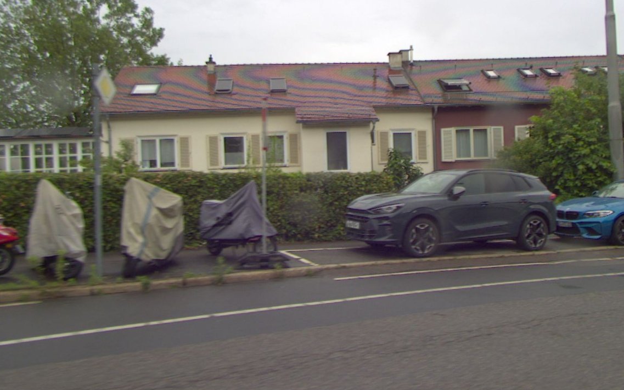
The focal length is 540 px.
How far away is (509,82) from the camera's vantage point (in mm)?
25409

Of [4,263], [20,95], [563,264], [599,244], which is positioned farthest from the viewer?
[20,95]

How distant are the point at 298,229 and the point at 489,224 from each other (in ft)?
13.9

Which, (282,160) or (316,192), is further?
(282,160)

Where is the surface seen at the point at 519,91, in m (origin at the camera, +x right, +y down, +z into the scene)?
(9.39, -4.48, 24.11)

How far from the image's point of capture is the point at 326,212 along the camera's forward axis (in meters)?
12.5

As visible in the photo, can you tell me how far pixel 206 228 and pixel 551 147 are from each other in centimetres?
1175

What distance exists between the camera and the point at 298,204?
12209 millimetres

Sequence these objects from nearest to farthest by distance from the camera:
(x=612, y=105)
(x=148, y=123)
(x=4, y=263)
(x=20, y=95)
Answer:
(x=4, y=263) → (x=612, y=105) → (x=148, y=123) → (x=20, y=95)

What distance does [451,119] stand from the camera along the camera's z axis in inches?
955

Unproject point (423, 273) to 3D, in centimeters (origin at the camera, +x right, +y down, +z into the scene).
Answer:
(175, 118, 842)

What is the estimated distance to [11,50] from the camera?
32.1m

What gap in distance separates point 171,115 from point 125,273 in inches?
646

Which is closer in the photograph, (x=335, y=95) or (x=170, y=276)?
(x=170, y=276)

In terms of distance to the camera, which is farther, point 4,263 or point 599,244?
point 599,244

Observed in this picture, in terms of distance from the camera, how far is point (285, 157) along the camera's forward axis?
23.8m

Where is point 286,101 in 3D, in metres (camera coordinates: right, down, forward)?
(-1.09, -3.92, 23.58)

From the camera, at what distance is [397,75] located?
26209 millimetres

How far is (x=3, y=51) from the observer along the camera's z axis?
33.8 meters

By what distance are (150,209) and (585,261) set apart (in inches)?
299

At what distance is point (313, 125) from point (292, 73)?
5164 millimetres

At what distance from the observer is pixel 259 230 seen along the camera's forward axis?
30.1 feet

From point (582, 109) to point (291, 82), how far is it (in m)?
12.9
